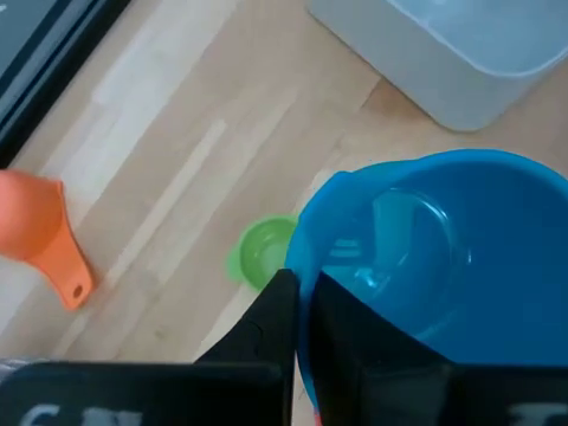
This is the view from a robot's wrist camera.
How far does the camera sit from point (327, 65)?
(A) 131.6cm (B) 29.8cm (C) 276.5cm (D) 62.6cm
(B) 29.8cm

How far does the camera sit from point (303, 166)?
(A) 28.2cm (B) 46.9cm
(A) 28.2cm

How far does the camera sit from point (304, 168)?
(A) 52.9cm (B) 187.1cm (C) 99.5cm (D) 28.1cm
(D) 28.1cm

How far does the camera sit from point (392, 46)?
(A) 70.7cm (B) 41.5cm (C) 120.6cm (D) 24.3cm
(D) 24.3cm

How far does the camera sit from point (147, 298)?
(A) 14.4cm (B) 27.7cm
(B) 27.7cm

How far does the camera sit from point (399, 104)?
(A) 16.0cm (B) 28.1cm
(B) 28.1cm

